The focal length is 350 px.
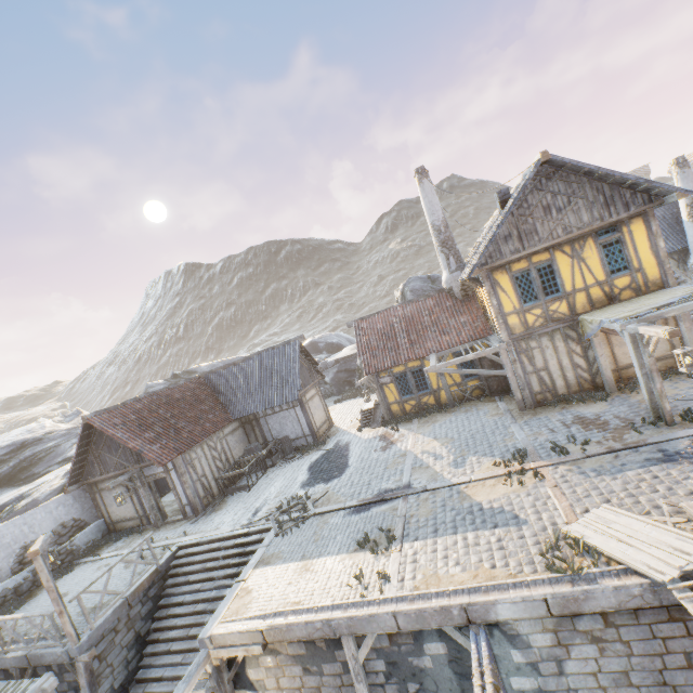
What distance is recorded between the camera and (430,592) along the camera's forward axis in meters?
7.10

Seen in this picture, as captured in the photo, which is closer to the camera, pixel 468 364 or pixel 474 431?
pixel 474 431

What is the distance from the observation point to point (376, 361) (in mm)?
18344

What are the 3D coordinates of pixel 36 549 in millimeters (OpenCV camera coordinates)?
(-8568, 5608, 9570)

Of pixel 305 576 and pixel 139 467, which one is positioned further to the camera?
pixel 139 467

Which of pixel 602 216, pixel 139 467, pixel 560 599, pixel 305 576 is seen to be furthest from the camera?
pixel 139 467

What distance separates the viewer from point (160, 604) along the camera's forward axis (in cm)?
1211

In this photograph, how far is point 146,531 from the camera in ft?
53.2

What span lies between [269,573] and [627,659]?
8101 millimetres

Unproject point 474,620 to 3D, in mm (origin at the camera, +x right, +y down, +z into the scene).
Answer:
(2440, 5220, 6590)

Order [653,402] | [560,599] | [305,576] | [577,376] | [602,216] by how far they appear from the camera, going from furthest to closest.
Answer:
[577,376] → [602,216] → [653,402] → [305,576] → [560,599]

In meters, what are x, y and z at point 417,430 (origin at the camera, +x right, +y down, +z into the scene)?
(3.32, 3.93, 16.22)

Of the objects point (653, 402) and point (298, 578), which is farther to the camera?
point (653, 402)

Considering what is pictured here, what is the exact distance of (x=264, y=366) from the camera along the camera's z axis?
67.8ft

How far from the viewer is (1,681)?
9828 millimetres

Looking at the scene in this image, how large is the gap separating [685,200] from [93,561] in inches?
1399

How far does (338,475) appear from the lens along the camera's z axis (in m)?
14.5

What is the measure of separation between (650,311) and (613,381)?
12.3 feet

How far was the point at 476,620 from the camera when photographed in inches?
259

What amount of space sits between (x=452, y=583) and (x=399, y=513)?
10.2 ft

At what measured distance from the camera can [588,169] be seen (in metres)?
11.6

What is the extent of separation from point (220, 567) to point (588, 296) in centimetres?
1653

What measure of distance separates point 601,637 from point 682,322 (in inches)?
431
